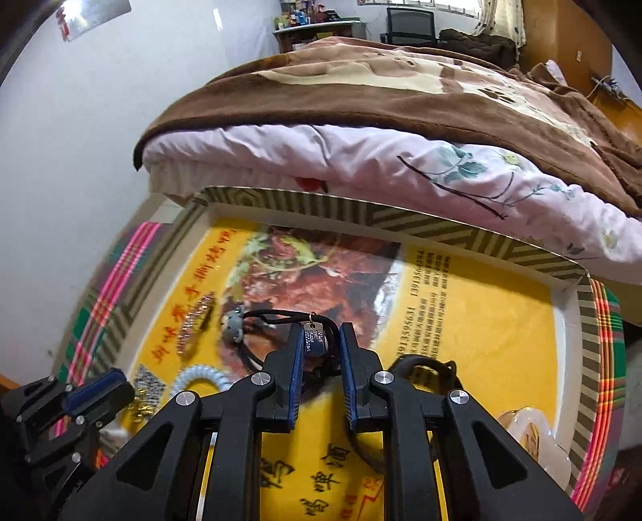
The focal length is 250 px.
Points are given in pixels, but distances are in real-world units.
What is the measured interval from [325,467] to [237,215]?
0.202m

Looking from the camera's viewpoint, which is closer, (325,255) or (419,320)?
(419,320)

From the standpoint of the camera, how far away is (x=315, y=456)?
104 millimetres

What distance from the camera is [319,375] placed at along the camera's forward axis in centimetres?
12.5

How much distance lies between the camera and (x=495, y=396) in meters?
0.103

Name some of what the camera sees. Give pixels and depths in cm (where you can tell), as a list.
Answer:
- metal tag (314, 339): 12.0 cm
- clear glass dish (534, 441)
- grey bell charm (235, 324): 14.1 cm

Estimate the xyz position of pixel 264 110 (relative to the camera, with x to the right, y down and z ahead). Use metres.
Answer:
(-0.116, -0.335, 0.432)

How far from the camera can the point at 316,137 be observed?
383mm

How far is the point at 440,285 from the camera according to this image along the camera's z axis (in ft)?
0.486

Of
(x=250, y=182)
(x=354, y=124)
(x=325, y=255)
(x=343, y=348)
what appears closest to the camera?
(x=343, y=348)

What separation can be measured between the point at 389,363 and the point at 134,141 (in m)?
1.429

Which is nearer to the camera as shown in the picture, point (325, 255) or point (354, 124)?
point (325, 255)

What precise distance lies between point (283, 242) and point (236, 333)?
0.079 metres

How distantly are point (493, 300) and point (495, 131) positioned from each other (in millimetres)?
437

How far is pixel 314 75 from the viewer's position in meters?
0.542

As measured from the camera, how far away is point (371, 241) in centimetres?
17.5

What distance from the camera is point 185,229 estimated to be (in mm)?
188

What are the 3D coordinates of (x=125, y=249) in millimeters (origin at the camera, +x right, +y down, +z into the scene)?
(-233, -24, 229)
